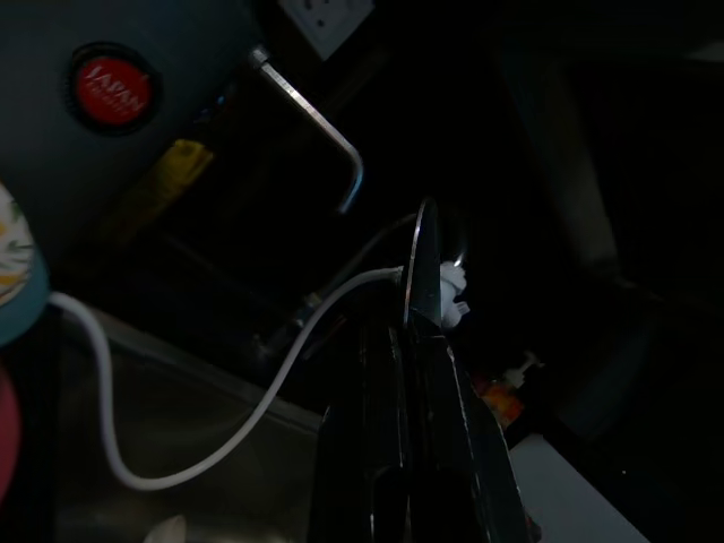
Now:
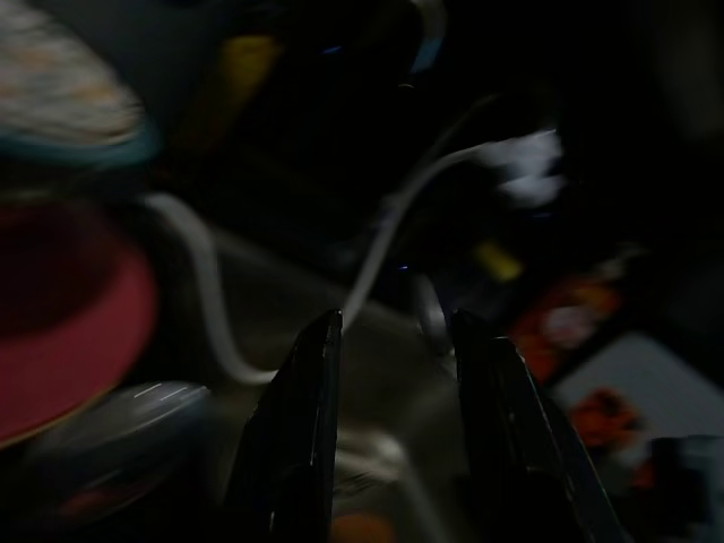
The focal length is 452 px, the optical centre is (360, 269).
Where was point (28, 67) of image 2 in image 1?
out of view
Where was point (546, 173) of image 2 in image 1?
[457, 298]
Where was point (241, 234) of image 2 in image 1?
[150, 330]
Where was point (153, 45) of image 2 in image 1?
[77, 165]
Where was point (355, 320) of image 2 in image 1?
[260, 419]
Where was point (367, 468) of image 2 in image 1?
out of view
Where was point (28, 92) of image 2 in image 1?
out of view
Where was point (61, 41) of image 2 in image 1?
out of view
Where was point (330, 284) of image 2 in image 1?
[241, 383]
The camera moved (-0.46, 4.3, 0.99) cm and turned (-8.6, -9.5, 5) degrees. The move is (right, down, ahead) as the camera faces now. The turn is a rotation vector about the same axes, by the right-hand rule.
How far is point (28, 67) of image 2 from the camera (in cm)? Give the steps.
In image 1: out of view, so can't triangulate
Depth by eye ≈ 18.6 cm
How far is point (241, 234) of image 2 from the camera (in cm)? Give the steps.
In image 1: (150, 330)
Lens distortion: small
Without the rotation = (150, 330) rotated by (8.6, 9.5, -5) degrees = (240, 274)
Parallax in y = 274 − 234 = 40 px
Pixels from centre = 274 − 269 = 5 px
Depth = (focal length × move down − pixels from centre × move ahead) ÷ parallax = (452 × 4.3 − 5 × 0.99) ÷ 40 = (1943.6 − 4.95) ÷ 40 = 1938.65 ÷ 40 = 48.5 cm
